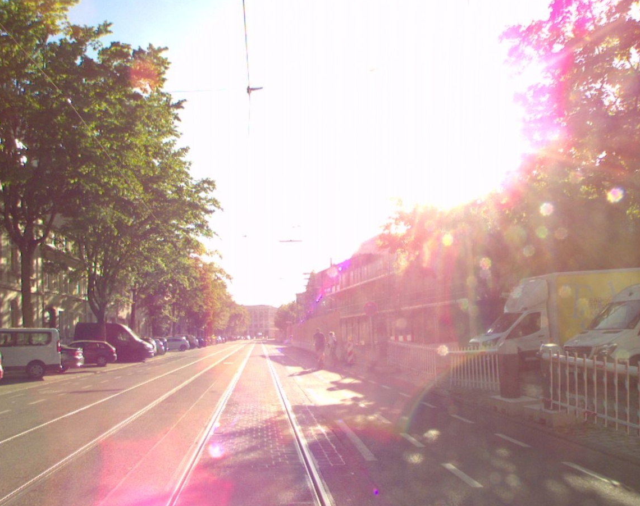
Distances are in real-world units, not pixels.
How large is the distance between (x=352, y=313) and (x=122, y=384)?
4226cm

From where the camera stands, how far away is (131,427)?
8700 millimetres

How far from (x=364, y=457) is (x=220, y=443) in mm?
2166

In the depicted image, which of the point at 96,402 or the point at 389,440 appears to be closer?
the point at 389,440

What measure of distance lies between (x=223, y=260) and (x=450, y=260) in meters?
21.3

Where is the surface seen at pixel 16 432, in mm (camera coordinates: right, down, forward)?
(-5063, 2916, 8481)

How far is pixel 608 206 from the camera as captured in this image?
2427 cm

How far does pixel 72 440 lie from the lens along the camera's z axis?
302 inches

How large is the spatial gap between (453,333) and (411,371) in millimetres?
8749

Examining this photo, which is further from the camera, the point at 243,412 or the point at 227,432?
the point at 243,412

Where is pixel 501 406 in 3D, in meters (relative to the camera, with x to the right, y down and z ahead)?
(3.56, 2.98, 10.59)

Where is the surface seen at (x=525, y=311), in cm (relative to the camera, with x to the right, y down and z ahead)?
(701, 206, 1894)

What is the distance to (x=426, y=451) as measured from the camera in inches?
279

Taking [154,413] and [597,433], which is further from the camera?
[154,413]

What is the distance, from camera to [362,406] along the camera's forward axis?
11359mm

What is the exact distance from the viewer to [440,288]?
36.7 meters

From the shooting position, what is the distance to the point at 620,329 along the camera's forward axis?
1334cm

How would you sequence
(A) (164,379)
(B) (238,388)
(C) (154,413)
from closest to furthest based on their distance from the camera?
1. (C) (154,413)
2. (B) (238,388)
3. (A) (164,379)

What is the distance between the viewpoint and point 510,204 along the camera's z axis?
1538cm

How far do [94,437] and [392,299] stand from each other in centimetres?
3903

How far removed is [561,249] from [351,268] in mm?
35420

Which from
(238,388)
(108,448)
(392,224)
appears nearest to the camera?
(108,448)

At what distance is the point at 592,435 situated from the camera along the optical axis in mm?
8188
